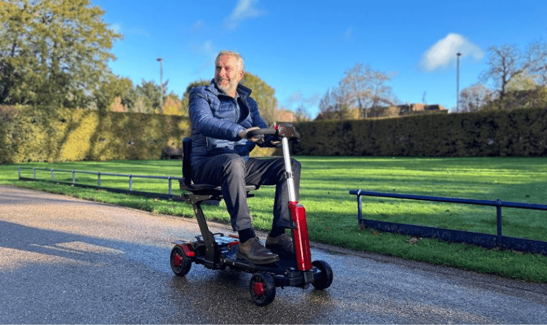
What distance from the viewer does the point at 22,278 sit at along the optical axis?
150 inches

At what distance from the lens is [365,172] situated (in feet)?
55.7

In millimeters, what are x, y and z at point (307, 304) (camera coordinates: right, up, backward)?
(256, -1054, -3197)

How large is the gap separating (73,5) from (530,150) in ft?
112

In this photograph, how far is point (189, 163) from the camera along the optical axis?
12.9ft

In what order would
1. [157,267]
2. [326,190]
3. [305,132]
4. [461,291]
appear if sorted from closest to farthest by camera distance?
[461,291] < [157,267] < [326,190] < [305,132]

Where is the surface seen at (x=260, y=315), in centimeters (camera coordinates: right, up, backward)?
(-9, -106, -299)

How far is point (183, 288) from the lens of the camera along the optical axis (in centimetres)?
359

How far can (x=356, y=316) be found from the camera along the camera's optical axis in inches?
116

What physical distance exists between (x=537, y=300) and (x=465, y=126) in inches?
1059

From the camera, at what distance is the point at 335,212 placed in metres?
7.59

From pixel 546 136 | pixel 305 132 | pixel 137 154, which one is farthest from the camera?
pixel 305 132

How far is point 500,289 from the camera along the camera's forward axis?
3570 mm

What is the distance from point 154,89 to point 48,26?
37856mm

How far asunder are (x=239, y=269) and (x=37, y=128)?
2467cm

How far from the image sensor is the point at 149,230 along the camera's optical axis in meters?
6.21

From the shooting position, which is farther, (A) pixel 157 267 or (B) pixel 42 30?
(B) pixel 42 30

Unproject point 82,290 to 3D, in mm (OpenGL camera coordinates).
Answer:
(-1565, -1047, -3510)

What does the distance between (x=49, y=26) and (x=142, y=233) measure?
108 ft

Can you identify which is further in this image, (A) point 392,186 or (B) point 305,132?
(B) point 305,132

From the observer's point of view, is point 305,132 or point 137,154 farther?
point 305,132

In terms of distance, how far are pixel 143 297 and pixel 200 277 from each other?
674mm

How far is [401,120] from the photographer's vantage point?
31422 mm
